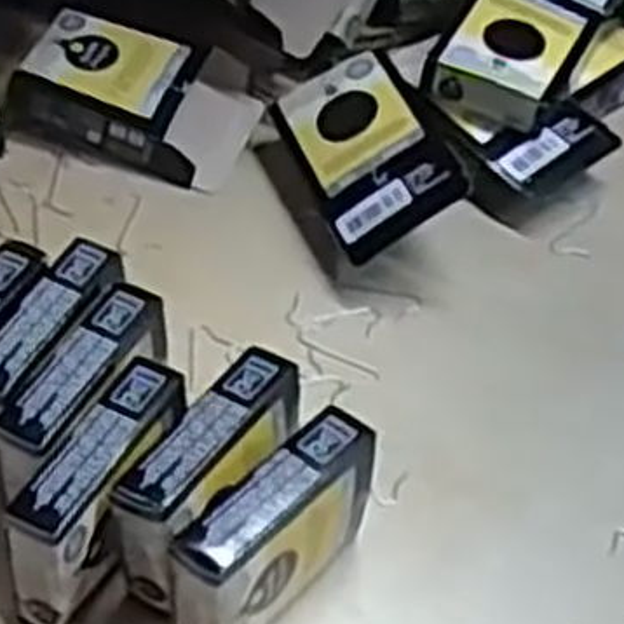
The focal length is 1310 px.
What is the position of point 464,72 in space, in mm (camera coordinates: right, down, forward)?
(63, -100, 554)

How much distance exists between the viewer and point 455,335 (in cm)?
50.5

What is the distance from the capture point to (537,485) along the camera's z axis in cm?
46.1

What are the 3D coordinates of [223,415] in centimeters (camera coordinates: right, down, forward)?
(-2.7, 3.2, 40.0)

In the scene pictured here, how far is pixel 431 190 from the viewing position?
501 mm

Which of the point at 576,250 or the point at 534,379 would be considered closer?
the point at 534,379

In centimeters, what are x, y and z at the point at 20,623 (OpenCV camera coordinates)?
(-9.2, 9.8, 40.4)

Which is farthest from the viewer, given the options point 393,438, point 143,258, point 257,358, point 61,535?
point 143,258

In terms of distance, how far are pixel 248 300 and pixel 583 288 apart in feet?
0.436

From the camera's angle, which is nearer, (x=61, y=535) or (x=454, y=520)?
(x=61, y=535)

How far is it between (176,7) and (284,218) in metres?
0.116

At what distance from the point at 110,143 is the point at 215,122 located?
0.149 ft

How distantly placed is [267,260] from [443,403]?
0.096m

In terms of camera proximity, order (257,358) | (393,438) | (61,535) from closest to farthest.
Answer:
(61,535) → (257,358) → (393,438)

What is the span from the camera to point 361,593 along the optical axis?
1.396ft

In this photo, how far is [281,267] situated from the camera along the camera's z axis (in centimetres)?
52.4

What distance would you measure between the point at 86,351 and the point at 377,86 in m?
0.191

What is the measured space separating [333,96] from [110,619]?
243mm

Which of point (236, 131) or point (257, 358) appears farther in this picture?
point (236, 131)

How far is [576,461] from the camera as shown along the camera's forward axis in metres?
0.470

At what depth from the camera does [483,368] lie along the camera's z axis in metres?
0.494

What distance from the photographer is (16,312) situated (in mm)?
422

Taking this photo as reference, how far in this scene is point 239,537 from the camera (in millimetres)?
372
